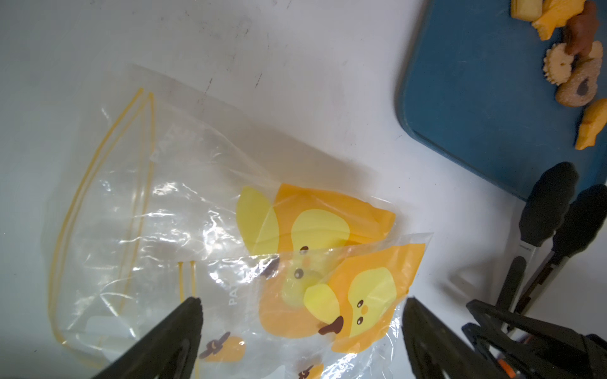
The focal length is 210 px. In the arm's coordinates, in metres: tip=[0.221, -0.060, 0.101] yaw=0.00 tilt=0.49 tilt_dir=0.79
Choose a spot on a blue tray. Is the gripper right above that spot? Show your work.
Blue tray: at (477, 105)
Going straight down, the gripper lands at: (275, 257)
Offset right in the picture ≈ 0.218 m
Offset up in the picture ≈ 0.113 m
Picture right, in the arm's axes = (cos(yaw), sin(yaw)) = (cos(0.00), sin(0.00)) = (1.000, 0.000)
Picture up, in the arm's axes = (-sin(yaw), cos(yaw)) = (0.000, 1.000)
Move = offset right · picture right + offset up · picture up = 0.218 · (1.000, 0.000) + 0.113 · (0.000, 1.000) = (0.218, 0.113) m
Target = tip + move = (0.221, -0.060) + (0.218, 0.113) = (0.439, 0.053) m
Distance to move = √(0.218² + 0.113²) = 0.246 m
Lined up (within 0.02 m)? 0.246 ≥ 0.02, so no
